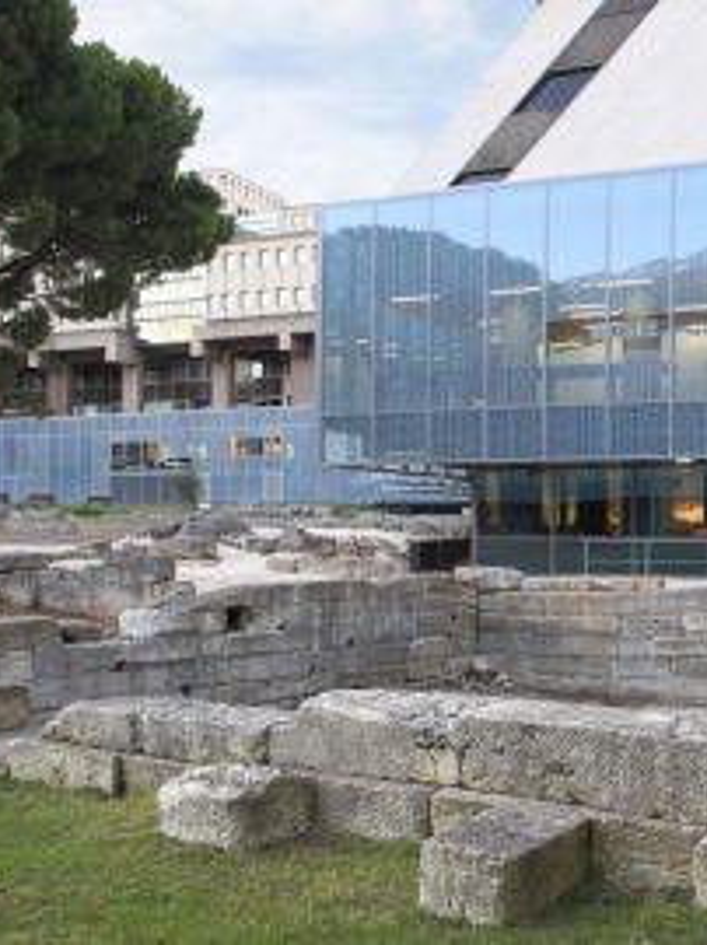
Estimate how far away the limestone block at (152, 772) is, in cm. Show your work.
Edge pixels: (123, 761), (190, 766)
Actual size ≈ 33.1 cm
Size in pixels = √((190 - 123)² + (766 - 761)²) = 67 px
Focal length ≈ 1320 px
Depth = focal length · actual size / size in pixels = 1320 · 33.1 / 67 = 652.1 cm
